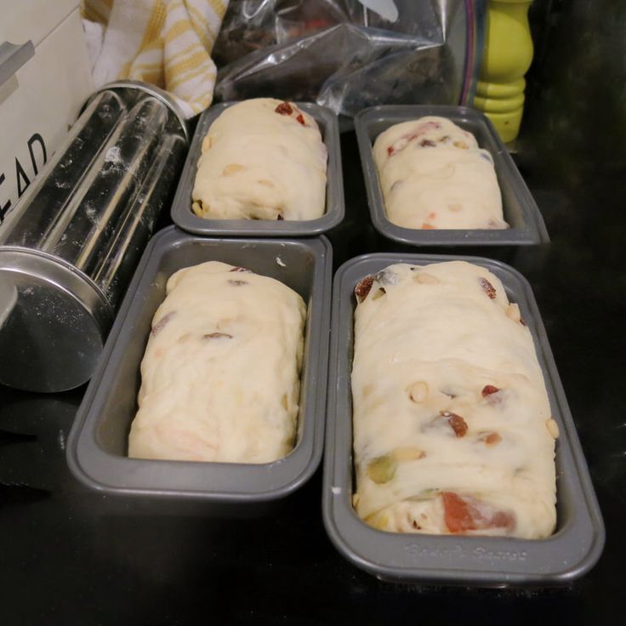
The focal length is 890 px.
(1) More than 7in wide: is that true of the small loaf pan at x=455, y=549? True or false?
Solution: false
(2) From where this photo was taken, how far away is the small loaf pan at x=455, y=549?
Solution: Depth: 32.3cm.
